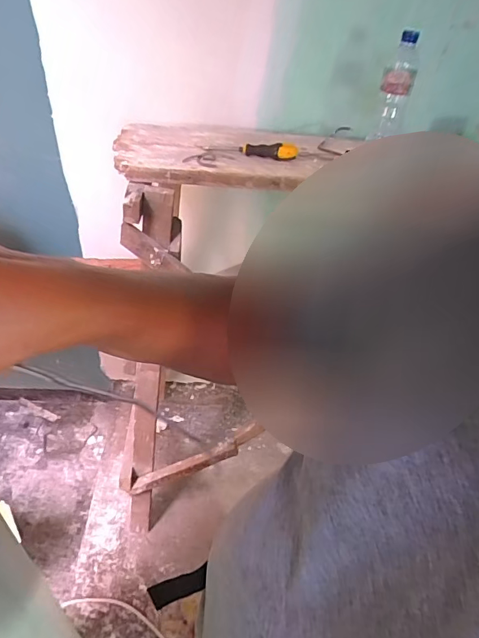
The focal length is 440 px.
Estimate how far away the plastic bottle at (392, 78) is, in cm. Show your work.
Opposite edges: (413, 29), (381, 137)
Actual span ≈ 23.3 cm
Apparent span = √((413 - 381)² + (137 - 29)²) = 113 px
Depth = focal length · actual span / apparent span = 440 · 23.3 / 113 = 90.7 cm
